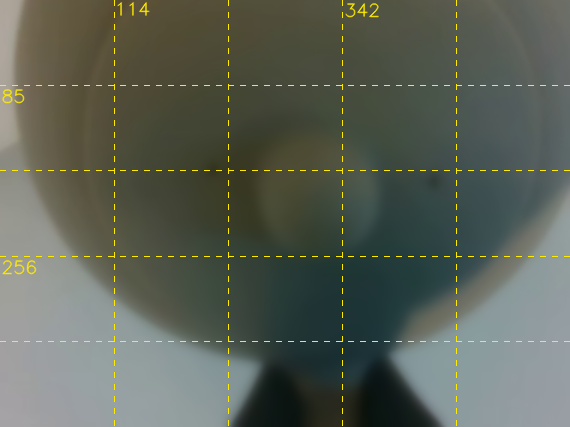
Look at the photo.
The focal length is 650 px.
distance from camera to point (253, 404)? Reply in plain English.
It's 9.6 cm away.
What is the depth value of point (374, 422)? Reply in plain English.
Point (374, 422) sits about 9.2 cm away.
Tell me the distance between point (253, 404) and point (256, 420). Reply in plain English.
Close to 0.4 cm.
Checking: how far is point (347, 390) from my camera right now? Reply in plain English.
Maybe 10.3 cm.
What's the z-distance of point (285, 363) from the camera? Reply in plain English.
I'd estimate 11.1 cm.
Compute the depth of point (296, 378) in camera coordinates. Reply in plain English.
Roughly 10.4 cm.
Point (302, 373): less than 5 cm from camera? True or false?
false
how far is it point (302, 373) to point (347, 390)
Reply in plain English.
That's roughly 0.8 cm.
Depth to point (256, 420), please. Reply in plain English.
It's about 9.2 cm away.
